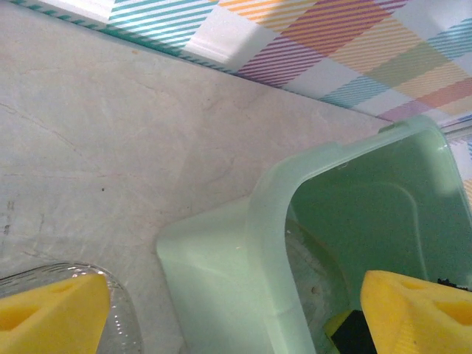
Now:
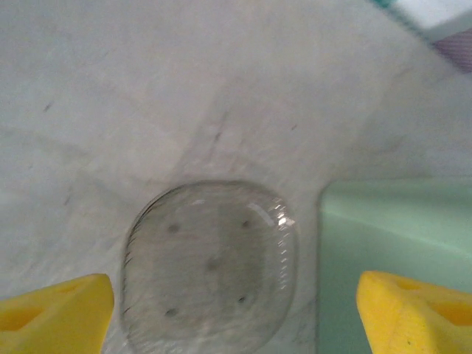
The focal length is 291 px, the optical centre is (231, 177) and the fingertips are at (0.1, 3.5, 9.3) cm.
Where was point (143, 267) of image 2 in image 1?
out of view
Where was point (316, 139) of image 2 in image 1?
[134, 192]
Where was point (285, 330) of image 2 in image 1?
out of view
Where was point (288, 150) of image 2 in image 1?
[103, 212]
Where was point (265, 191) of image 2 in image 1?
[86, 261]
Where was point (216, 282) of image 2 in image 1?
out of view
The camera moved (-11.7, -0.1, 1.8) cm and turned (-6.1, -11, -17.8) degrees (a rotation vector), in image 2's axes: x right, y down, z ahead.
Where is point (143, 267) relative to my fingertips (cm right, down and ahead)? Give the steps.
In image 1: out of view, so can't triangulate
Depth ≈ 21.2 cm
Right of the camera = (x − centre x) × depth ÷ focal length = (143 − 231) × 21.2 ÷ 291 = -6.4 cm
Down from the camera = (y − centre y) × depth ÷ focal length = (267 − 177) × 21.2 ÷ 291 = 6.6 cm
Offset = (right, down, depth) − fingertips = (-6.4, 6.6, 21.2) − (0.1, 3.5, 9.3) = (-6.5, 3.1, 11.9) cm
Would the fingertips close on that exact spot? no
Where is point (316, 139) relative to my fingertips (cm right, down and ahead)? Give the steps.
In image 1: (134, 192)
Lens distortion: small
Without the rotation = (134, 192) rotated by (6.1, 11, 17.8) degrees = (197, 141)
Disparity in x = 197 − 316 = -119 px
Pixels from centre = 197 − 231 = -34 px
Depth = (focal length × move right − pixels from centre × move ahead) ÷ disparity = (291 × (-11.7) − (-34) × 1.8) ÷ (-119) = (-3404.7 − (-61.2)) ÷ (-119) = -3343.5 ÷ (-119) = 28.1 cm
Right of the camera = (x − centre x) × depth ÷ focal length = (316 − 231) × 28.1 ÷ 291 = 8.2 cm
Down from the camera = (y − centre y) × depth ÷ focal length = (139 − 177) × 28.1 ÷ 291 = -3.7 cm
Offset = (right, down, depth) − fingertips = (8.2, -3.7, 28.1) − (0.1, 3.5, 9.3) = (8.1, -7.2, 18.8) cm
Would the fingertips close on that exact spot? no
